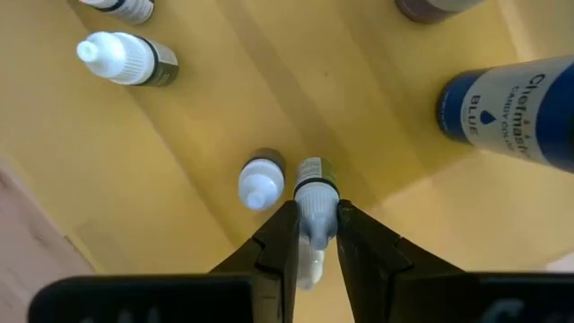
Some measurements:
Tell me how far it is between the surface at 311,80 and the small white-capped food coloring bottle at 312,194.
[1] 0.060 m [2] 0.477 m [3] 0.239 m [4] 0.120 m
1

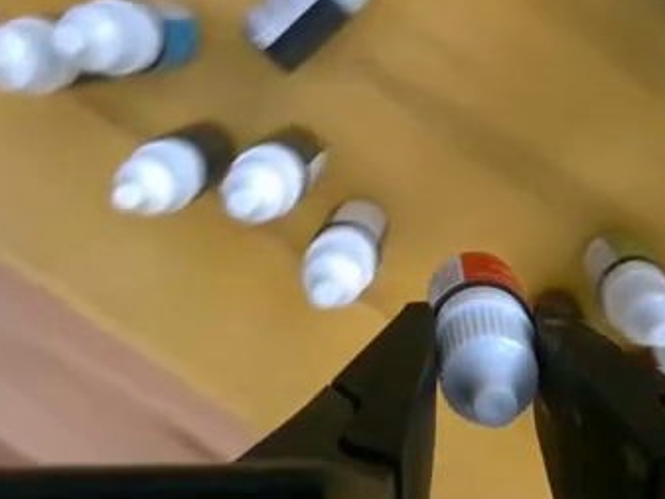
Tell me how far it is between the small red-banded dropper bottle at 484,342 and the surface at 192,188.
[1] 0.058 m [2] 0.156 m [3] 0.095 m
3

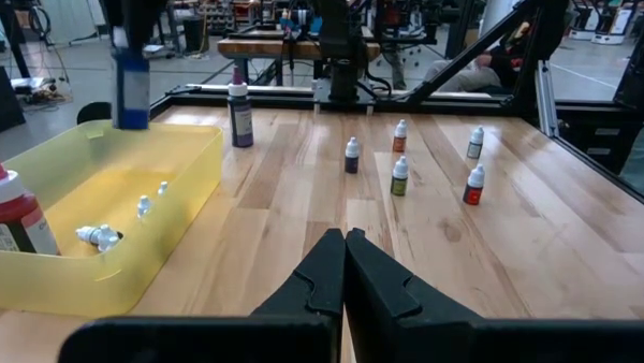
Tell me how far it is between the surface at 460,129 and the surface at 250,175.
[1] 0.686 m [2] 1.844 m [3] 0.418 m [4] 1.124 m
3

